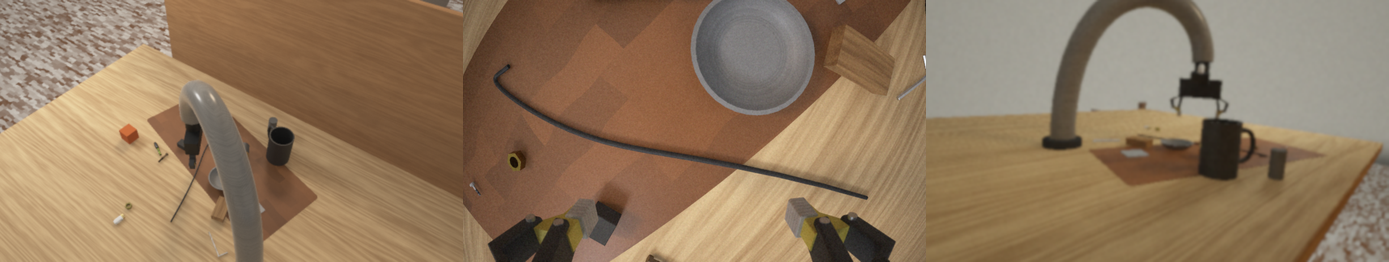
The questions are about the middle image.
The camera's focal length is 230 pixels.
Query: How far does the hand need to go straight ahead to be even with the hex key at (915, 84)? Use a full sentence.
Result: In the gripper's forward direction, the gap from the tips to the hex key at (915, 84) measures 0.073 meters.
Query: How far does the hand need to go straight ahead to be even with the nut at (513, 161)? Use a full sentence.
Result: In the gripper's forward direction, the gap from the tips to the nut at (513, 161) measures 0.067 meters.
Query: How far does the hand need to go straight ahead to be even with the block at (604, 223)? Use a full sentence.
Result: In the gripper's forward direction, the gap from the tips to the block at (604, 223) measures 0.053 meters.
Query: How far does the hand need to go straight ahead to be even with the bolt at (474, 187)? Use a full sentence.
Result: In the gripper's forward direction, the gap from the tips to the bolt at (474, 187) measures 0.064 meters.
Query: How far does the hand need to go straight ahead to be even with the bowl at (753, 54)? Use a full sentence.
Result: In the gripper's forward direction, the gap from the tips to the bowl at (753, 54) measures 0.069 meters.
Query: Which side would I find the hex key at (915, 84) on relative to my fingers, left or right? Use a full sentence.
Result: The hex key at (915, 84) is positioned to the gripper's right.
